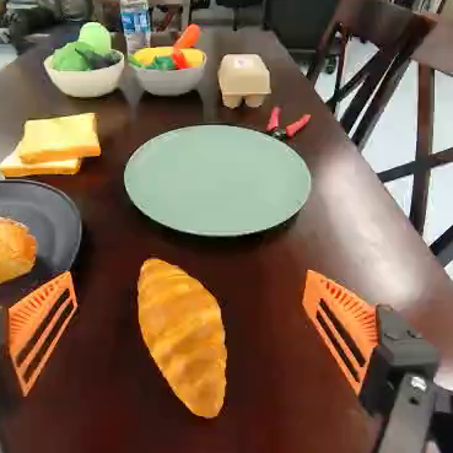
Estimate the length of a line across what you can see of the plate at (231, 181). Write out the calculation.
Real size ≈ 25.4 cm
Edges: (124, 181), (309, 181)
Size in the image = 309 - 124 = 185 px
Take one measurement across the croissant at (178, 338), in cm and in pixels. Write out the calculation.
Real size ≈ 6.5 cm
Edges: (143, 338), (225, 338)
Size in the image = 225 - 143 = 82 px
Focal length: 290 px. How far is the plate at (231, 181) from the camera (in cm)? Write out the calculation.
Depth = focal length * real size / size in the image = 290 * 25.4 / 185 = 39.8 cm
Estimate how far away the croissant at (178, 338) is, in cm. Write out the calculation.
Depth = focal length * real size / size in the image = 290 * 6.5 / 82 = 23.0 cm
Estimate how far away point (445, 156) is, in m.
0.569
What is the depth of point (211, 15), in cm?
334.7
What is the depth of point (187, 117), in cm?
57.8
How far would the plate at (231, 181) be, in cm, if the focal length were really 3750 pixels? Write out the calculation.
Depth = focal length * real size / size in the image = 3750 * 25.4 / 185 = 514.9 cm
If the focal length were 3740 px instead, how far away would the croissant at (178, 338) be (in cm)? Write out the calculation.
Depth = focal length * real size / size in the image = 3740 * 6.5 / 82 = 296.5 cm
